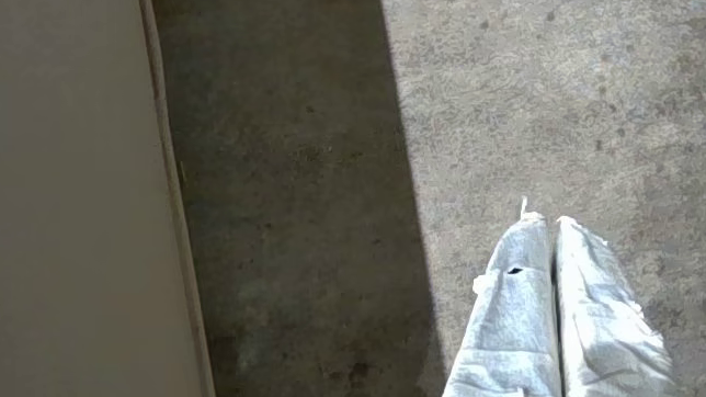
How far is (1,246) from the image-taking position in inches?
11.03

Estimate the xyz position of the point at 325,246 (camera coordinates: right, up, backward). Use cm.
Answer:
(-2.1, -4.0, -59.7)

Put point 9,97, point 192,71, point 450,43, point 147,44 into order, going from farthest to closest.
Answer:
1. point 192,71
2. point 450,43
3. point 147,44
4. point 9,97

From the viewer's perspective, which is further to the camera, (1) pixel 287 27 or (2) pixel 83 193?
(1) pixel 287 27

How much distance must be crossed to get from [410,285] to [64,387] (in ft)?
1.066

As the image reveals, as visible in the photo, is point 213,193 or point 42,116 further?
point 213,193

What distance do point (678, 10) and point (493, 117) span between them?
0.173 m

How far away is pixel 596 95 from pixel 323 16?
0.234m

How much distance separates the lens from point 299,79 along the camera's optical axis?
0.617 metres

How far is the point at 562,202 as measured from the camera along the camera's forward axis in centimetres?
55.8

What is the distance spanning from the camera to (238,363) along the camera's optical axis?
601mm

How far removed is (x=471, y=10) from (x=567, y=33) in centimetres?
8.0

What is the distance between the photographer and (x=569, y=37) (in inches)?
22.51

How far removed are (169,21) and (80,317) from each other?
38.9 centimetres

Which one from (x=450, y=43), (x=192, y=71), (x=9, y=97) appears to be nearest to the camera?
(x=9, y=97)

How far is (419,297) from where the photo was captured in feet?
1.886

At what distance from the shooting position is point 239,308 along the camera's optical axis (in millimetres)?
606

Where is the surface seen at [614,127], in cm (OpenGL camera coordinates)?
(21.1, 5.8, -55.5)

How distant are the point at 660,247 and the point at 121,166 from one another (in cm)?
39.4

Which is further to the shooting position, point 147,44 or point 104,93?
point 147,44

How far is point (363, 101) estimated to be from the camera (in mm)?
603

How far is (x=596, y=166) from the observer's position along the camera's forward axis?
1.821ft

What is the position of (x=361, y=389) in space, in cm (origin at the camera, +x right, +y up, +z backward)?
(0.7, -15.7, -57.7)
